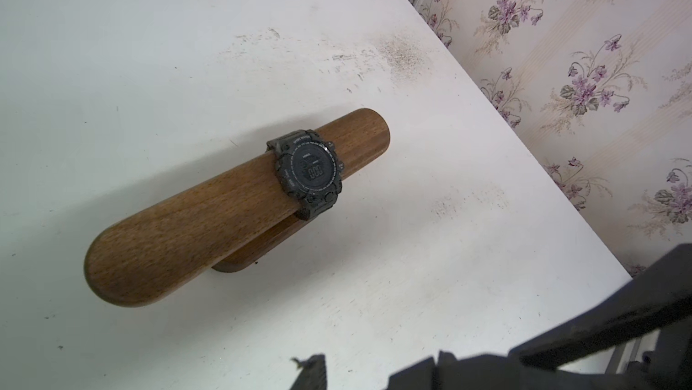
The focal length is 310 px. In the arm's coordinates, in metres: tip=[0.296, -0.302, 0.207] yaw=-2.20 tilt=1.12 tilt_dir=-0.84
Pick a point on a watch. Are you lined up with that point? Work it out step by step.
Watch: pixel (310, 173)
Going straight down, the gripper lands at: (382, 368)
Offset right in the image: about -0.020 m
Offset up in the image: about 0.139 m
Image right, in the arm's axes = (cos(yaw), sin(yaw)) = (cos(-2.20), sin(-2.20)) = (-0.589, -0.808)
Image up, in the arm's axes = (-sin(yaw), cos(yaw)) = (0.808, -0.589)
Move = offset right * image right + offset up * image up = -0.020 * (-0.589, -0.808) + 0.139 * (0.808, -0.589) = (0.124, -0.066) m
Target = tip + move = (0.296, -0.302) + (0.124, -0.066) = (0.420, -0.368) m
Length of the move = sqrt(0.124^2 + (-0.066)^2) = 0.140 m
Lined up (within 0.02 m)? 0.140 >= 0.02, so no
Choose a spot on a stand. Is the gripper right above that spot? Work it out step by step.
Stand: pixel (215, 213)
Going straight down, the gripper lands at: (382, 368)
Offset right in the image: about -0.076 m
Offset up in the image: about 0.098 m
Image right, in the arm's axes = (cos(yaw), sin(yaw)) = (cos(-2.20), sin(-2.20)) = (-0.589, -0.808)
Image up, in the arm's axes = (-sin(yaw), cos(yaw)) = (0.808, -0.589)
Move = offset right * image right + offset up * image up = -0.076 * (-0.589, -0.808) + 0.098 * (0.808, -0.589) = (0.124, 0.004) m
Target = tip + move = (0.296, -0.302) + (0.124, 0.004) = (0.420, -0.298) m
Length of the move = sqrt(0.124^2 + 0.004^2) = 0.124 m
Lined up (within 0.02 m)? 0.124 >= 0.02, so no
